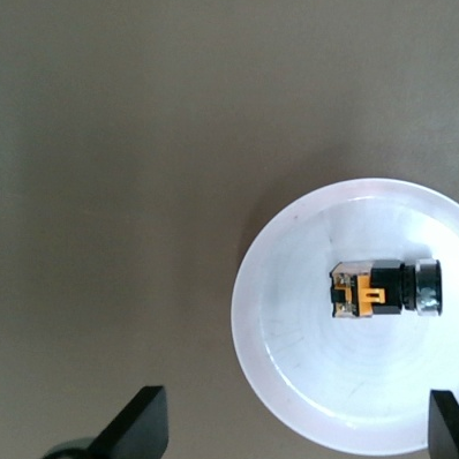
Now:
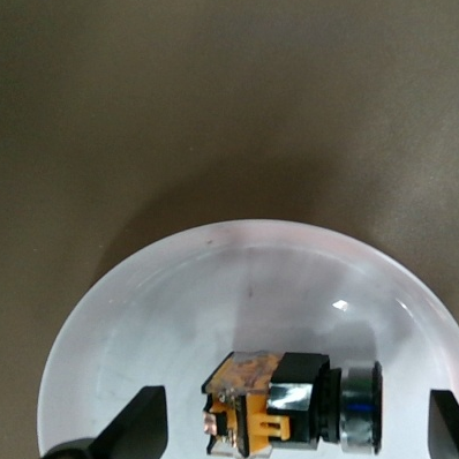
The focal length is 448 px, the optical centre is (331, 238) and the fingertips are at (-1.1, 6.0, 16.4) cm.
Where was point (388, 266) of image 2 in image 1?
[419, 192]
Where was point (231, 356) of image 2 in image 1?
[340, 264]
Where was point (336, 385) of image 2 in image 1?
[412, 274]
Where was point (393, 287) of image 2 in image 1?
[427, 204]
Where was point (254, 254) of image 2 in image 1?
[326, 215]
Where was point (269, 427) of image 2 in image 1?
[371, 296]
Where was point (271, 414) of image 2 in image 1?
[373, 288]
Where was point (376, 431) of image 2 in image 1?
[438, 299]
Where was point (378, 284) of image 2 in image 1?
[417, 207]
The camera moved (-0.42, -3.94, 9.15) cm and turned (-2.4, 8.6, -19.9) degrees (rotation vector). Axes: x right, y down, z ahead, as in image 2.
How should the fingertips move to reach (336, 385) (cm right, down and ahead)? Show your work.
Match in image 1: (412, 274)
Lens distortion: small
Corrected for the turn = (412, 274) rotated by (2.4, -8.6, 19.9) degrees = (332, 269)
Parallax in y = 269 − 385 = -116 px
Pixels from centre = 269 − 238 = 31 px
Depth = (focal length × move down − pixels from centre × move ahead) / parallax = (448 × (-3.94) − 31 × 9.15) / (-116) = (-1765.12 − 283.65) / (-116) = -2048.77 / (-116) = 17.7 cm
Right of the camera = (x − centre x) × depth / focal length = (336 − 331) × 17.7 / 448 = 0.2 cm
Down from the camera = (y − centre y) × depth / focal length = (385 − 238) × 17.7 / 448 = 5.8 cm
From the fingertips = (right, down, depth) − fingertips = (0.2, 5.8, 17.7) − (-1.1, 6.0, 16.4) = (1.3, -0.2, 1.3) cm
Would the fingertips close on that exact spot? maybe
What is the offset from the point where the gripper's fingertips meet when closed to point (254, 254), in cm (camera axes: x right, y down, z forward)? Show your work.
Match in image 1: (326, 215)
Lens distortion: small
Corrected for the turn = (326, 215) rotated by (2.4, -8.6, 19.9) degrees = (271, 184)
Parallax in y = 184 − 254 = -70 px
Pixels from centre = 184 − 238 = -54 px
Depth = (focal length × move down − pixels from centre × move ahead) / parallax = (448 × (-3.94) − (-54) × 9.15) / (-70) = (-1765.12 − (-494.1)) / (-70) = -1271.02 / (-70) = 18.2 cm
Right of the camera = (x − centre x) × depth / focal length = (254 − 331) × 18.2 / 448 = -3.1 cm
Down from the camera = (y − centre y) × depth / focal length = (254 − 238) × 18.2 / 448 = 0.7 cm
From the fingertips = (right, down, depth) − fingertips = (-3.1, 0.7, 18.2) − (-1.1, 6.0, 16.4) = (-2.0, -5.3, 1.8) cm
Would the fingertips close on that exact spot? no
